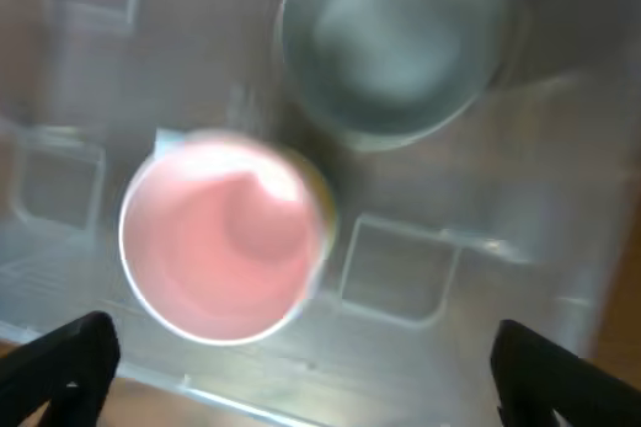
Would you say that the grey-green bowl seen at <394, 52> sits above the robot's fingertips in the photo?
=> Yes
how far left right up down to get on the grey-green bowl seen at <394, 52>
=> Right: 2.5 inches, up: 2.1 inches
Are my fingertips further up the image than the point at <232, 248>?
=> No
